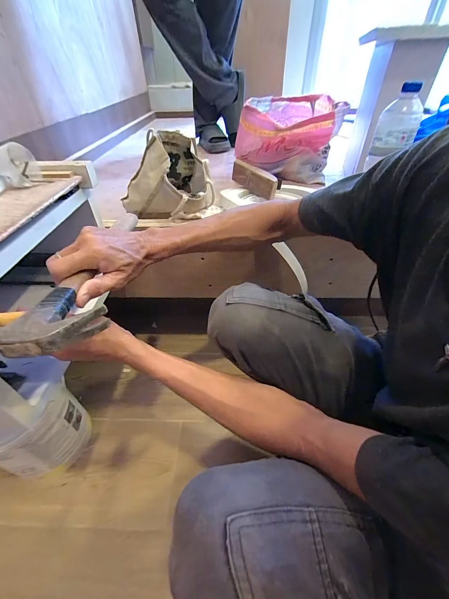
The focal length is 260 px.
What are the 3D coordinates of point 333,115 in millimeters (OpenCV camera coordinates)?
(313, -526, 730)

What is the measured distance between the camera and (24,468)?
0.499 m

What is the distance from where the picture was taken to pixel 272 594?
17.7 centimetres

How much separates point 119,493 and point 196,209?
63.3 centimetres

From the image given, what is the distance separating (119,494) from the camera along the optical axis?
535 millimetres

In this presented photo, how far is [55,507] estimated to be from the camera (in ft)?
1.718

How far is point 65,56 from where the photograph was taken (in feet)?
3.065

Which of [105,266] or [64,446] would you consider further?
[64,446]

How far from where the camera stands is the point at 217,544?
7.49 inches

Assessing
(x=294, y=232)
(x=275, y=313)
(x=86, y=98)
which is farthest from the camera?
(x=86, y=98)

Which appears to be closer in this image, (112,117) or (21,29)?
(21,29)

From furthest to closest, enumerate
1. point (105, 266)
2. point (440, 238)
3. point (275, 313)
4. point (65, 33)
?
point (65, 33) → point (275, 313) → point (105, 266) → point (440, 238)

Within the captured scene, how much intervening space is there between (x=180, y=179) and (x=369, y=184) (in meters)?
0.538

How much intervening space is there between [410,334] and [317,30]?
9.046 feet

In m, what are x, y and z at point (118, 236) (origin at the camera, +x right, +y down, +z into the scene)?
(-0.138, -0.081, 0.330)

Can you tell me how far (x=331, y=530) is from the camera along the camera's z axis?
8.38 inches

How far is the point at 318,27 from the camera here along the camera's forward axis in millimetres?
1945

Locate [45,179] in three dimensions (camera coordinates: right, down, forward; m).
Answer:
(-0.286, -0.192, 0.407)

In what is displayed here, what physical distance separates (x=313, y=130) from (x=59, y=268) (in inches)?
31.65

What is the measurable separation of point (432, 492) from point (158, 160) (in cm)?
63.8

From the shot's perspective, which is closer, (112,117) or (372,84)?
(372,84)

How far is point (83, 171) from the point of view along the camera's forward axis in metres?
0.436

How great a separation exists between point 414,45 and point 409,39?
17 millimetres
